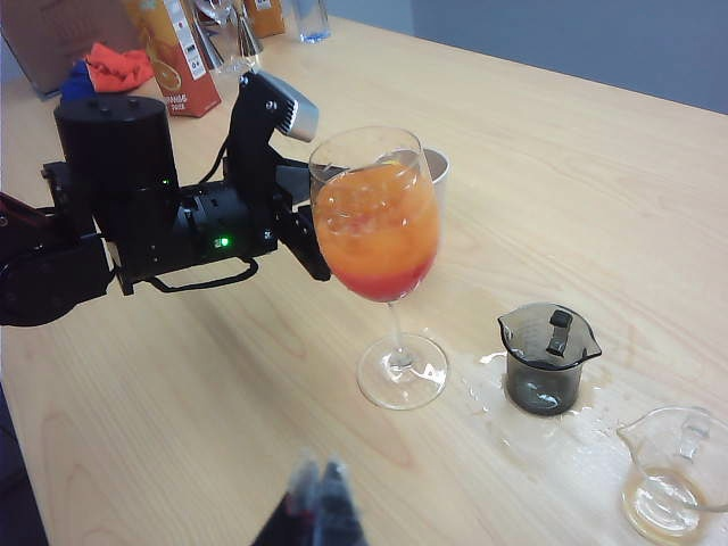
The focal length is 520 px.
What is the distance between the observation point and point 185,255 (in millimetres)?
343

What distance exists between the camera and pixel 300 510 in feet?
0.27

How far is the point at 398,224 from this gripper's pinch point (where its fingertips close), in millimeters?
198

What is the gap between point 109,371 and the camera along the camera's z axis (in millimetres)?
470

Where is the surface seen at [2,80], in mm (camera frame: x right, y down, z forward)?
(-798, -415, 1120)

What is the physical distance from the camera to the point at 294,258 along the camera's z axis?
54.6 centimetres

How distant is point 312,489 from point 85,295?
27.0 centimetres

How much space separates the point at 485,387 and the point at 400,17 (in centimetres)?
252.8

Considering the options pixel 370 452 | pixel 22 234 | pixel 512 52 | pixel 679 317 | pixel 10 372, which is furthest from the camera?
pixel 512 52

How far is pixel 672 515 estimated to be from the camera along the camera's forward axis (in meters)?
0.31

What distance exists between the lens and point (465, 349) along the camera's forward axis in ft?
1.39

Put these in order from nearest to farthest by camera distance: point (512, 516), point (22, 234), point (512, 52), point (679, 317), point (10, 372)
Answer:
point (22, 234), point (512, 516), point (679, 317), point (10, 372), point (512, 52)

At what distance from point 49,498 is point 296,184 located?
11.73 inches

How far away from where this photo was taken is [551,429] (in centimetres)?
36.3

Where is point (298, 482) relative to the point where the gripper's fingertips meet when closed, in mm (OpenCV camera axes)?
(-41, 111, 268)

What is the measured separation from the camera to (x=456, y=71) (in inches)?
32.58

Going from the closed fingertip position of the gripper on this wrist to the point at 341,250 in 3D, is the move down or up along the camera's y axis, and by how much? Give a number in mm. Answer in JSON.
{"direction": "up", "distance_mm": 49}

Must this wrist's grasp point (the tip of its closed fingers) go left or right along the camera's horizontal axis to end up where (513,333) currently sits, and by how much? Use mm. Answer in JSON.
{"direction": "right", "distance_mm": 107}

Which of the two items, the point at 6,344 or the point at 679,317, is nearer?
the point at 679,317

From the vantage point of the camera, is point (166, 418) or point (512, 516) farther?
point (166, 418)

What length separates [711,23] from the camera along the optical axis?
1.39 meters

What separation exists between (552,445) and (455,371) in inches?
3.50

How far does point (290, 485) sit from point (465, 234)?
294 millimetres

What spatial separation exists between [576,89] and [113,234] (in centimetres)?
64.3

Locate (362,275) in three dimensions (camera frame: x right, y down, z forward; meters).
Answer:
(-0.005, 0.003, 0.298)

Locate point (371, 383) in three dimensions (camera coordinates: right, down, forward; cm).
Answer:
(0.1, 9.0, 41.3)
